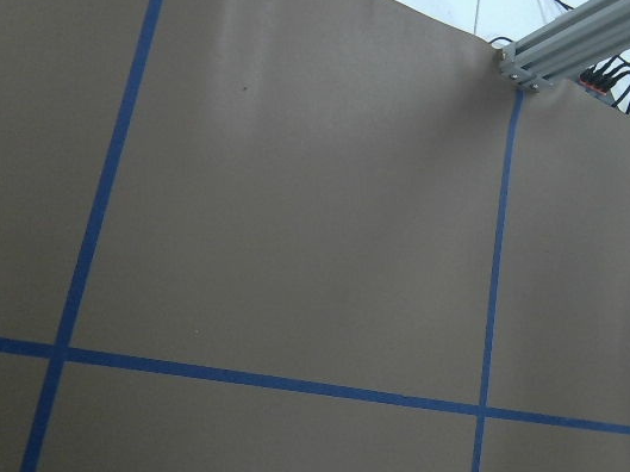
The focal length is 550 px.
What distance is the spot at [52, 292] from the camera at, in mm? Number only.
417
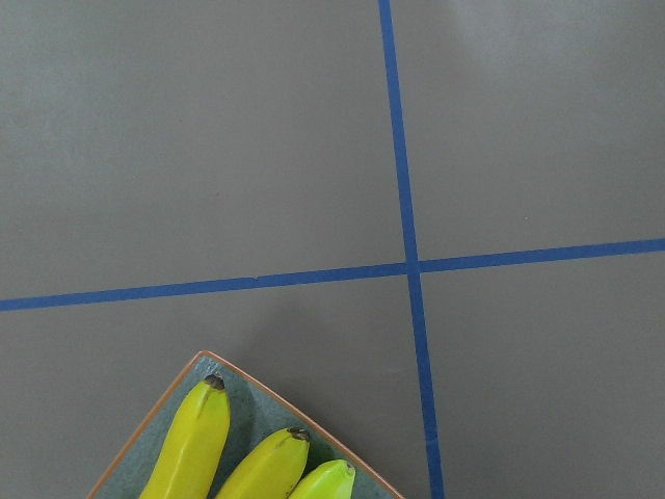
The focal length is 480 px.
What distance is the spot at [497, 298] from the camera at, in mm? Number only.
390
